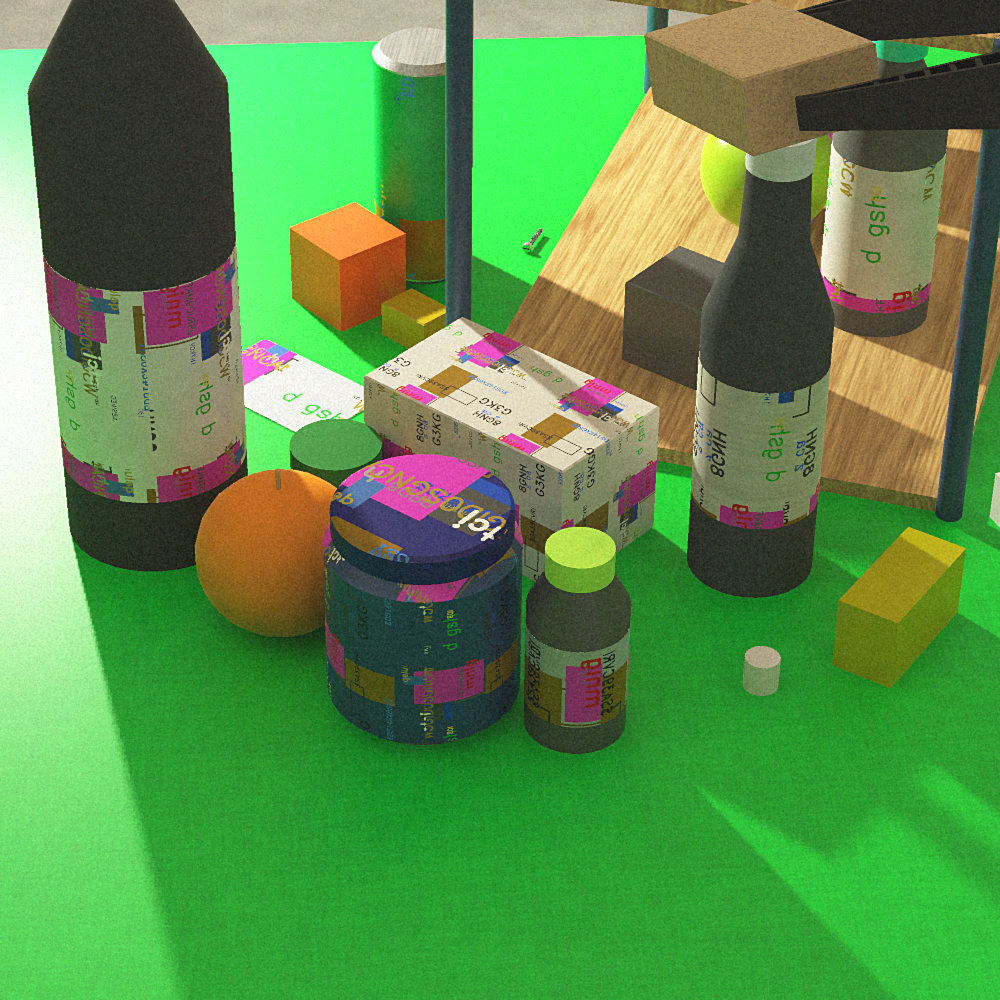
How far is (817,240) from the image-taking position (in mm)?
1578

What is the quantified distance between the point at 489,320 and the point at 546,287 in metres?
0.039

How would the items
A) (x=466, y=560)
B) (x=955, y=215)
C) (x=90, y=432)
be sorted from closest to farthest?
(x=466, y=560) < (x=90, y=432) < (x=955, y=215)

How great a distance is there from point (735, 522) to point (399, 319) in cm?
27.3

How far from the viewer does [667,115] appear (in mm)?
1700

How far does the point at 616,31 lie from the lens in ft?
11.532

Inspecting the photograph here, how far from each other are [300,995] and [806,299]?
380 mm

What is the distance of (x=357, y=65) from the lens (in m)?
1.769

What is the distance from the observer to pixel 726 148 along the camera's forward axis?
5.075ft

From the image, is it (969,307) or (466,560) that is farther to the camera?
(969,307)

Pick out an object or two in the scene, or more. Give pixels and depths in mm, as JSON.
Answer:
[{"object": "block", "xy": [346, 265], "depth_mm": 1489}, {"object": "bottle", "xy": [762, 391], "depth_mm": 1254}]

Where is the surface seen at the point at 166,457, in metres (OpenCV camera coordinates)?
(-0.154, -0.020, 1.296)

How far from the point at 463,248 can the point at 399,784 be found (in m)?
0.295

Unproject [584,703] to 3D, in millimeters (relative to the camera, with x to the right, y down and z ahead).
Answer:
(37, 88, 1211)

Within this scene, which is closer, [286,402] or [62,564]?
[62,564]

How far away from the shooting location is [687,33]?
3.272 ft

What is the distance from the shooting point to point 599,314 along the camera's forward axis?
151.1cm

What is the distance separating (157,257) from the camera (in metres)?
1.235
